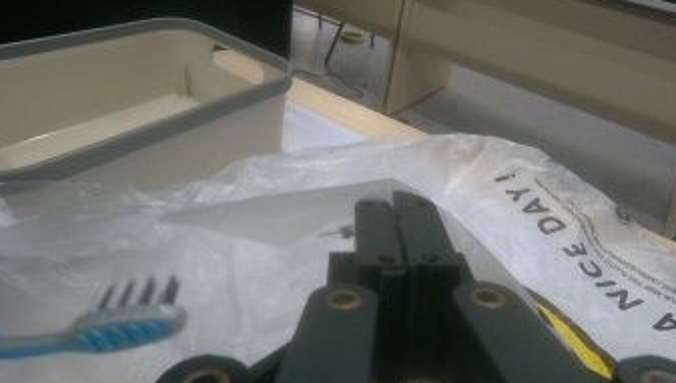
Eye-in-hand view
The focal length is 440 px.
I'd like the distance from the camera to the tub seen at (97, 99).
Approximately 18.1 inches
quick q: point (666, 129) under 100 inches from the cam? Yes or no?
Yes
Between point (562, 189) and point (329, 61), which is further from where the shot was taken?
Point (329, 61)
